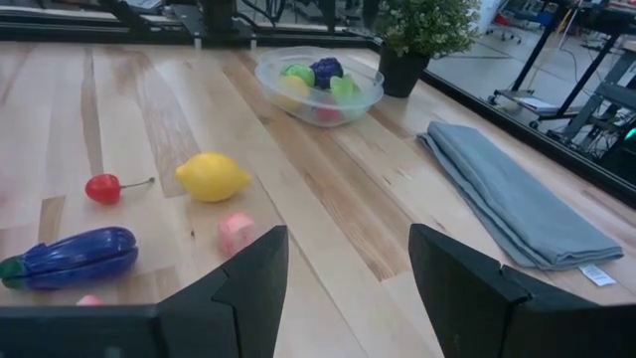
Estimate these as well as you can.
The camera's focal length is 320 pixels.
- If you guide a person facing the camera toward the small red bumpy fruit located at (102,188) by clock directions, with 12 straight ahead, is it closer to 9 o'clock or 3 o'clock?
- 3 o'clock
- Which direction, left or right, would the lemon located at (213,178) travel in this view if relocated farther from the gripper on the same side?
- left
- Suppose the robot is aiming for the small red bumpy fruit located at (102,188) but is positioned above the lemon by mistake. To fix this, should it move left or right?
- left
